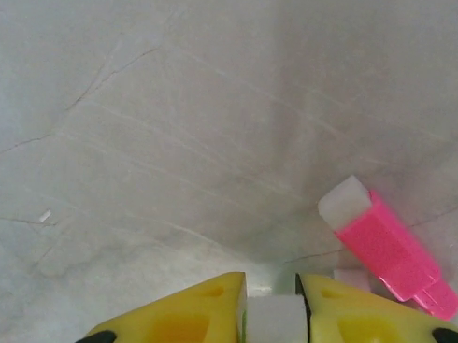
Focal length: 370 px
<question>After rotating the image a quarter turn to the right, would the green eraser at x=273, y=332 sit above or below the pink pen cap at x=387, y=250?</question>
<answer>Above.</answer>
<question>If a laser pointer held at the green eraser at x=273, y=332 put its dot on the pink pen cap at x=387, y=250, in which direction across the image was it shining, left or right?</question>
<answer>Right.</answer>
<question>A graduated filter darkens the photo progressively toward its bottom edge. Which of the pink pen cap at x=387, y=250 or the green eraser at x=273, y=332 gets darkened more?</question>
<answer>The green eraser.</answer>
